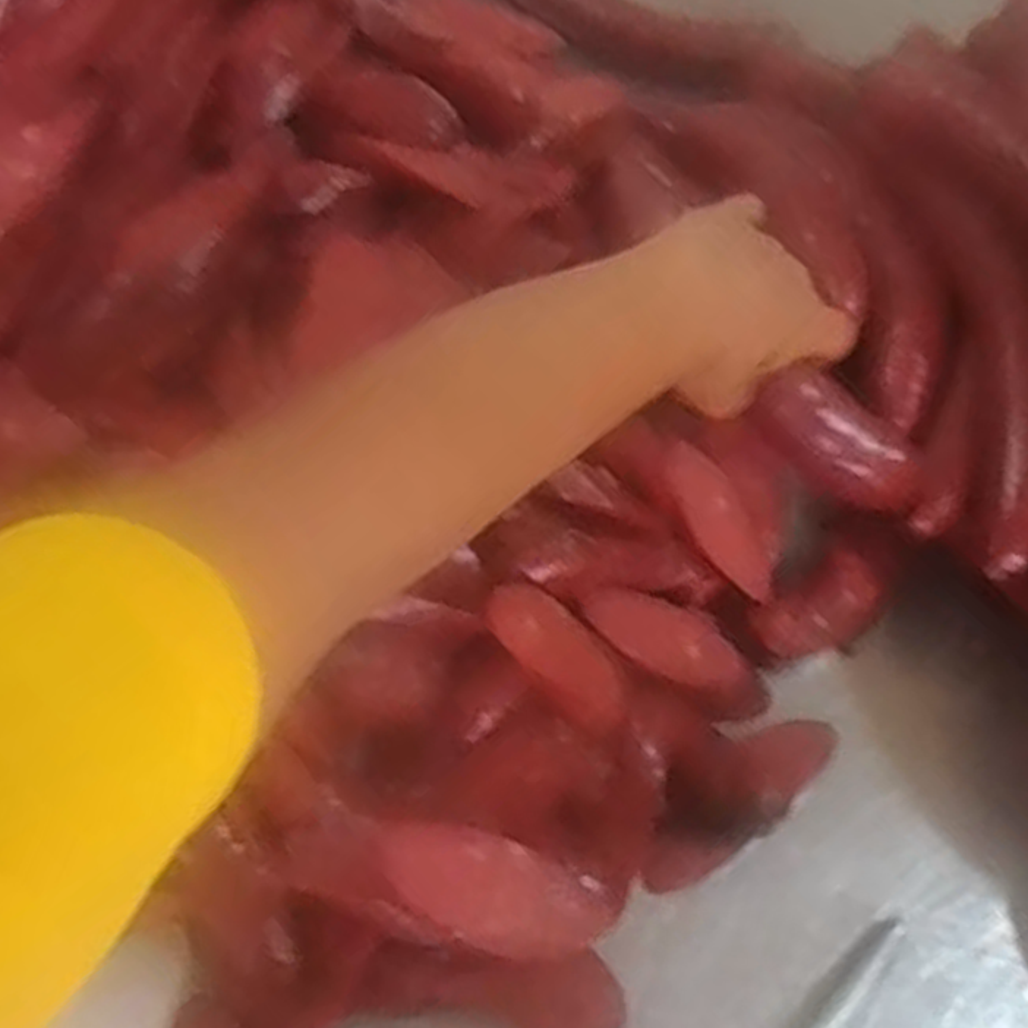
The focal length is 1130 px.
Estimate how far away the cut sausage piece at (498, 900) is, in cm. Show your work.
Edges: (377, 840), (596, 941)
Physical size ≈ 8.5 cm
Size in pixels = √((596 − 377)² + (941 − 840)²) = 241 px
Depth = focal length × physical size ÷ size in pixels = 1130 × 8.5 ÷ 241 = 39.9 cm
